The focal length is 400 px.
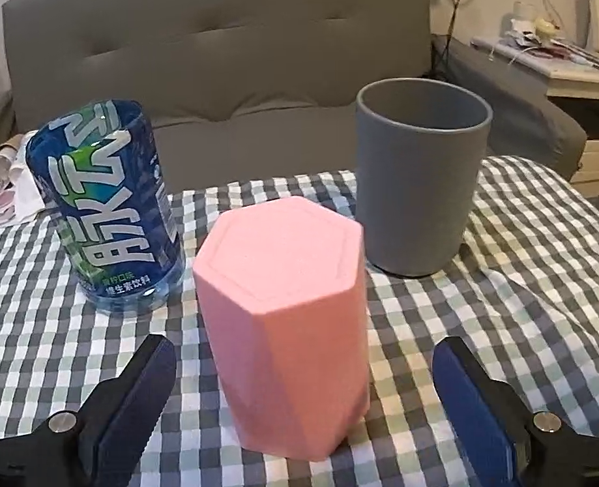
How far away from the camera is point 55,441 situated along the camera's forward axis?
0.062 meters

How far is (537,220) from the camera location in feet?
0.899

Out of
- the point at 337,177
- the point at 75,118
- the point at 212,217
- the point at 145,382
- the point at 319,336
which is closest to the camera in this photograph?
the point at 145,382

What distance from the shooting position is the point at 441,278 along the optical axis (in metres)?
0.233

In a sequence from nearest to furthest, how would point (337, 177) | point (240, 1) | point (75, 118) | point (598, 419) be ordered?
point (598, 419), point (75, 118), point (337, 177), point (240, 1)

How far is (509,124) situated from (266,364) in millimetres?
833

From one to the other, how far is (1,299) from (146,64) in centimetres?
81.4

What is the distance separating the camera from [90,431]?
67 millimetres

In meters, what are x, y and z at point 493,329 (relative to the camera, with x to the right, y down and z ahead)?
(0.105, 0.047, 0.196)

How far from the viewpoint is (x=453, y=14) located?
0.918m

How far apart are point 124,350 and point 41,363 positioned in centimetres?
5.5

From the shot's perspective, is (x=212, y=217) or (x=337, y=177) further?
(x=337, y=177)

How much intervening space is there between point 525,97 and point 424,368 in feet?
2.431

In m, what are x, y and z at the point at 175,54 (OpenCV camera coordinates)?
(-0.305, -0.459, 0.869)

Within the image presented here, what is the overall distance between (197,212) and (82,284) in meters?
0.109

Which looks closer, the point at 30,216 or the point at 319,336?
the point at 319,336

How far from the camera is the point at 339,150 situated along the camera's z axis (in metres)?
0.807

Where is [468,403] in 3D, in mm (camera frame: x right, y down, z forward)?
(40, 38, 85)

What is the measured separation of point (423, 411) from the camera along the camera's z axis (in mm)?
167

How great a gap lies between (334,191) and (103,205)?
17.9 centimetres

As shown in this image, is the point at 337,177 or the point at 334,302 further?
the point at 337,177

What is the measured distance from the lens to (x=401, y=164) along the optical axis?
0.183 meters

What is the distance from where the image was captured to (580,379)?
0.163 m
